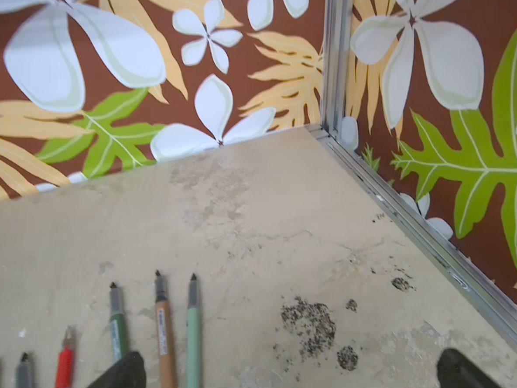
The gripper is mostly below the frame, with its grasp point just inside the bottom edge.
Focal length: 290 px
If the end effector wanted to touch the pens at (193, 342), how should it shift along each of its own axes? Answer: left by 0.086m, down by 0.134m, forward by 0.119m
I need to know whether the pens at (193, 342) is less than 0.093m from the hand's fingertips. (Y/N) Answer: N
